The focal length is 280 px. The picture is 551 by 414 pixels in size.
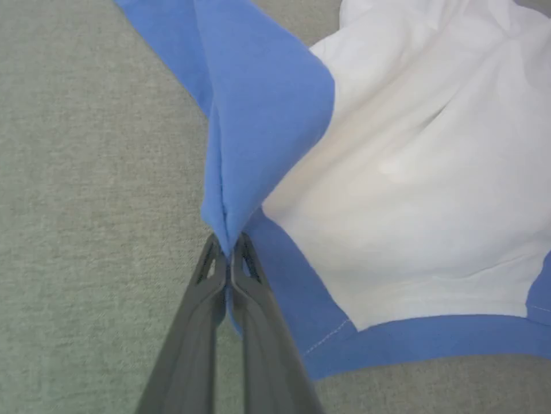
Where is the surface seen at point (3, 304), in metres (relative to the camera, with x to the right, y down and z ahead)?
(-0.117, 0.043, 0.106)

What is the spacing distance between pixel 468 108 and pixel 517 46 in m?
0.092

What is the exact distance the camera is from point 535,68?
23.1 cm

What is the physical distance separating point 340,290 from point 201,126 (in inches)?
4.55

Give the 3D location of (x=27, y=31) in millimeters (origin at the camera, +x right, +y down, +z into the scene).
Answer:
(-167, -119, 163)

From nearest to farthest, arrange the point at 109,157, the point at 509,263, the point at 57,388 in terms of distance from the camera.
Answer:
the point at 57,388 < the point at 109,157 < the point at 509,263

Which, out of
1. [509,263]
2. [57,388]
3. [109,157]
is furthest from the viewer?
[509,263]

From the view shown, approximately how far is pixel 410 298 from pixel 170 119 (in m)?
0.162

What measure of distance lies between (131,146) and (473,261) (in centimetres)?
19.2

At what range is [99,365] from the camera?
0.110m

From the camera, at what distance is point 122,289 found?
0.120 m

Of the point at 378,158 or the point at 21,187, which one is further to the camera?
the point at 378,158

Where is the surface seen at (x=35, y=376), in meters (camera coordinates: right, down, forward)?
(-0.098, 0.070, 0.103)

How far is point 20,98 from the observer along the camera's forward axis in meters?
0.140

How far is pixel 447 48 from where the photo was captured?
21.7 centimetres

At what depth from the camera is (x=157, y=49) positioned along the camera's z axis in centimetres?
17.4

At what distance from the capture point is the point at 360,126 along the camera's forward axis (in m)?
0.176

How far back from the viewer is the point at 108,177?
0.134m

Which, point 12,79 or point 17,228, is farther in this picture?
point 12,79

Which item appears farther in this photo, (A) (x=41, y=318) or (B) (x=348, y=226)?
(B) (x=348, y=226)

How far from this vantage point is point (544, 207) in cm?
18.6

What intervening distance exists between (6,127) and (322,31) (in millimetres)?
223

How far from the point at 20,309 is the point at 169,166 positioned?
0.092 metres
